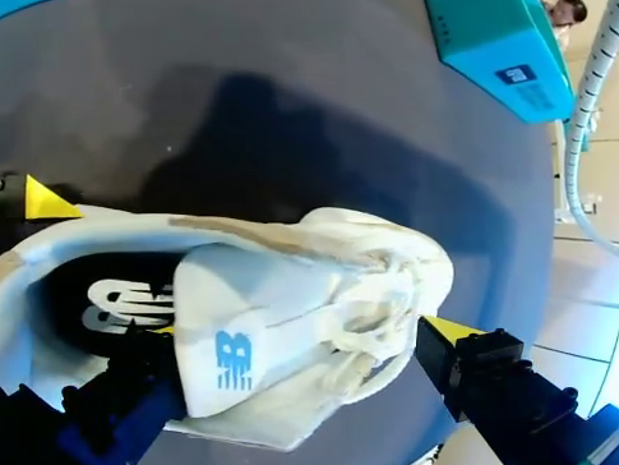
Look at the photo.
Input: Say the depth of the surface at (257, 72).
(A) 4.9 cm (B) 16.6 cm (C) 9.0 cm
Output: (B) 16.6 cm
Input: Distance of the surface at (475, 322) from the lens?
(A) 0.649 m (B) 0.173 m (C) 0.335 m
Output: (C) 0.335 m
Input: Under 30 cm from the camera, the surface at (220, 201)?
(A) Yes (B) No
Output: (A) Yes
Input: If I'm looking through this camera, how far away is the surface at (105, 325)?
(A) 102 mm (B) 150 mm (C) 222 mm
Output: (A) 102 mm
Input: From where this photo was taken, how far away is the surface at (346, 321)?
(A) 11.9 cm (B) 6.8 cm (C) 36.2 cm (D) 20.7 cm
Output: (A) 11.9 cm
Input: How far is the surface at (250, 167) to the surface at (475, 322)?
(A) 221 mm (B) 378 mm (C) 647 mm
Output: (B) 378 mm
